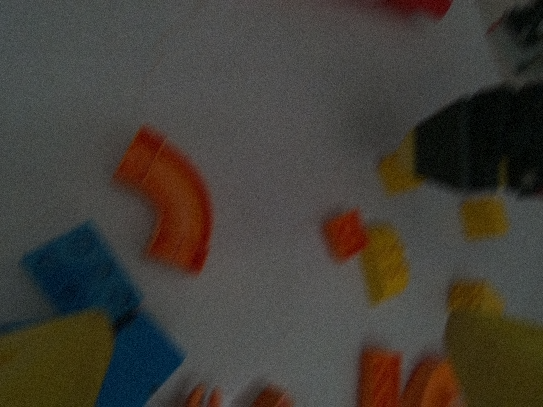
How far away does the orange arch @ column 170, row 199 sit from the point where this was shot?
The distance from the camera to the orange arch @ column 170, row 199 is 19.3 centimeters.
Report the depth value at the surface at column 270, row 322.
The surface at column 270, row 322 is at a depth of 22.2 centimeters.
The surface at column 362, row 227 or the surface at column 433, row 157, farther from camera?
Between the surface at column 362, row 227 and the surface at column 433, row 157, the greater distance from the camera belongs to the surface at column 362, row 227.
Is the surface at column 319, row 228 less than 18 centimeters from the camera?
no
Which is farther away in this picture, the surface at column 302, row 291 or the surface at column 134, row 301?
Comparing how far the surface at column 302, row 291 and the surface at column 134, row 301 are from the camera, the farther is the surface at column 302, row 291.
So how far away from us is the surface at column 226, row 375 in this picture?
The surface at column 226, row 375 appears at a camera distance of 19.9 centimeters.
